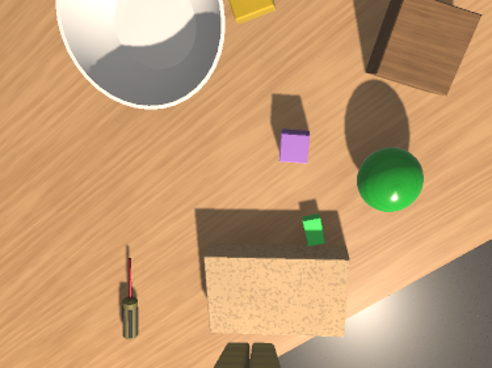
- Looking down from my wrist, is the bowl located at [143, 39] off to my left?
- Yep.
- Up or down in the image to point at the block located at [421, 42]?
- Up.
- Sideways distance, fingertips to the block located at [421, 42], in cm? Write numbers in words.
- Right ten centimetres.
- which way to nudge the arm for the block located at [314, 229], left or right
- Right.
- distance camera the block located at [314, 229]
In cm, please. Write numbers in words.
- Forty centimetres.
- depth from camera for the screwdriver
In cm, please. Write numbers in words.
- Forty-four centimetres.
